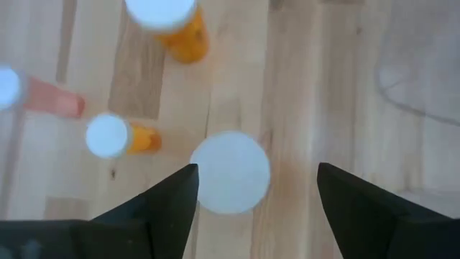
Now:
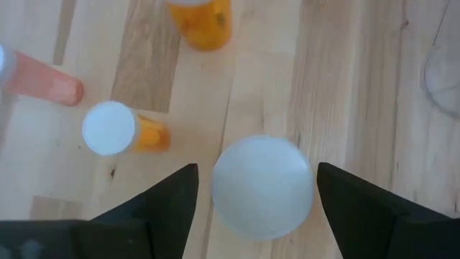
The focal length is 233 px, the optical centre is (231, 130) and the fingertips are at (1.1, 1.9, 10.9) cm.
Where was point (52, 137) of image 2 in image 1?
[59, 145]
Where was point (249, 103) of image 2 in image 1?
[228, 107]
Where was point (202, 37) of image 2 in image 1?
[183, 53]
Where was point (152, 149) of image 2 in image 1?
[145, 151]
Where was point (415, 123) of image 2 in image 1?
[370, 116]
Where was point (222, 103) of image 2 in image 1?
[204, 109]
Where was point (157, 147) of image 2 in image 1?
[149, 150]
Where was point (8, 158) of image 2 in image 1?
[22, 166]
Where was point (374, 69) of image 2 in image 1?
[333, 70]
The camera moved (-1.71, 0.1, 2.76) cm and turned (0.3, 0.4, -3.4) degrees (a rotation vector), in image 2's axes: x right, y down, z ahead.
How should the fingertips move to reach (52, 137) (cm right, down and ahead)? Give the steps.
Match in image 1: (59, 145)
Lens distortion: small
Without the rotation = (59, 145) rotated by (-0.3, -0.4, 3.4) degrees = (56, 136)
Shift in x = 56 - 52 = 4 px, too small to triangulate
Depth by eye: about 17.8 cm
Right of the camera: about -13.9 cm
Down from the camera: about 0.5 cm
Offset = (right, down, depth) - fingertips = (-13.9, 0.5, 17.8) - (1.1, 1.9, 10.9) = (-15.0, -1.4, 6.9) cm
Between the fingers? no
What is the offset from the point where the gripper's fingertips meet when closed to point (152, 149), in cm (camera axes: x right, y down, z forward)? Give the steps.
Match in image 1: (145, 151)
Lens distortion: small
Without the rotation = (145, 151) rotated by (-0.3, -0.4, 3.4) degrees = (142, 147)
Shift in x = 142 - 152 = -10 px
Pixels from centre = 142 - 231 = -89 px
Depth = (focal length * move right - pixels from centre * move ahead) / shift = (233 * (-1.71) - (-89) * 2.76) / (-10) = (-398.43 - (-245.64)) / (-10) = -152.79 / (-10) = 15.3 cm
Right of the camera = (x - centre x) * depth / focal length = (152 - 231) * 15.3 / 233 = -5.2 cm
Down from the camera = (y - centre y) * depth / focal length = (149 - 130) * 15.3 / 233 = 1.2 cm
Offset = (right, down, depth) - fingertips = (-5.2, 1.2, 15.3) - (1.1, 1.9, 10.9) = (-6.3, -0.7, 4.4) cm
Between the fingers? no
